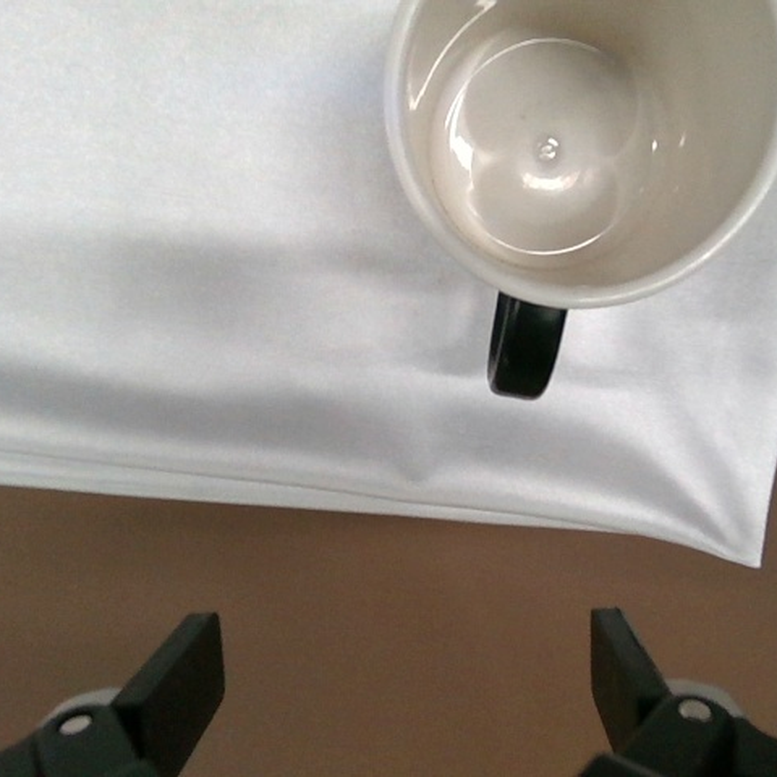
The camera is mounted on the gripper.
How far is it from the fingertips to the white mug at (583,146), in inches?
6.6 in

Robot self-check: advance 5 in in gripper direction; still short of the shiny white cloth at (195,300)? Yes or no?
no

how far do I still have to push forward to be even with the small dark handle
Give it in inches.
0.8 in

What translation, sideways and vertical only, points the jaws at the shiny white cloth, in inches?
3.3 in to the left, 3.4 in up

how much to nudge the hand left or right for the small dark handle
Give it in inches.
1.3 in to the right

